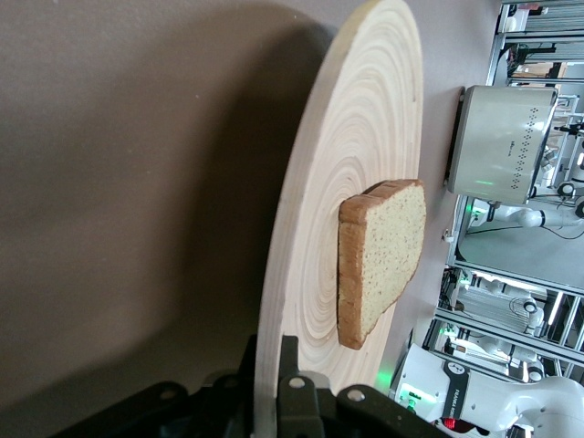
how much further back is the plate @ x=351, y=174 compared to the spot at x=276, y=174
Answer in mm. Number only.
39
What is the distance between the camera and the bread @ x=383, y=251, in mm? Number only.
259
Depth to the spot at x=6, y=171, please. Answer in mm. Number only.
86
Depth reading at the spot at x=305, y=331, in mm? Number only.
207
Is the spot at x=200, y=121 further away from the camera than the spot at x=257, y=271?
no
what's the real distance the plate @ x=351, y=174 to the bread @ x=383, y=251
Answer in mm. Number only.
66
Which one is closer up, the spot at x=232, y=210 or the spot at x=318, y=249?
spot at x=232, y=210
